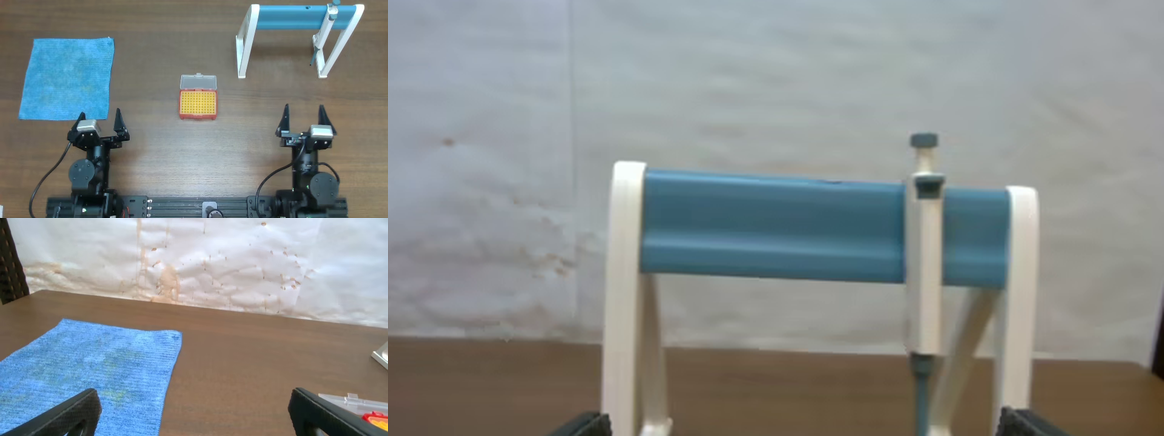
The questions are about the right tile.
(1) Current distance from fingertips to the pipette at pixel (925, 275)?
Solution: 0.249 m
